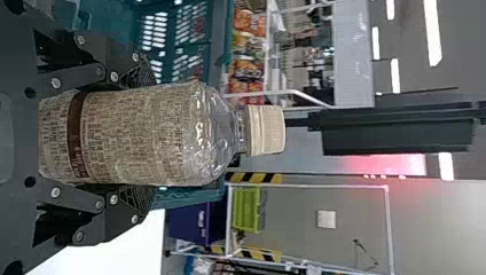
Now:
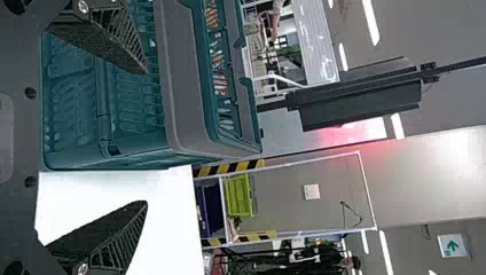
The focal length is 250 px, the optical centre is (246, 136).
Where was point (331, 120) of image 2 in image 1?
[357, 149]
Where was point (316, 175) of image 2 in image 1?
[335, 203]
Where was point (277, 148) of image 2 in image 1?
[296, 165]
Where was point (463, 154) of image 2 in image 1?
out of view
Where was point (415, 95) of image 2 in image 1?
[465, 136]
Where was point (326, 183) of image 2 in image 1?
[344, 214]
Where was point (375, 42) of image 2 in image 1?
[434, 63]
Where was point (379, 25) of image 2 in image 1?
[442, 45]
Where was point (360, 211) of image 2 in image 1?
[375, 255]
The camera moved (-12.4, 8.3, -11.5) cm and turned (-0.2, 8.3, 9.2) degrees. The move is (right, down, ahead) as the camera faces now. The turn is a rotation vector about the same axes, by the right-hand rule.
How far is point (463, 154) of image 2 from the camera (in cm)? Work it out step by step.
In image 1: out of view, so can't triangulate
Estimated depth ≈ 192.6 cm
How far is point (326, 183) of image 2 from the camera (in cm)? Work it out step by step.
In image 1: (344, 214)
Lens distortion: small
Without the rotation = (344, 214) rotated by (0.2, -8.3, -9.2) degrees = (315, 196)
Disparity in y = 196 − 183 = 13 px
Pixels from centre = 196 − 136 = 60 px
Depth = (focal length × move down − pixels from centre × move ahead) / disparity = (250 × 8.3 − 60 × (-11.5)) / 13 = (2075 − (-690)) / 13 = 2765 / 13 = 212.7 cm
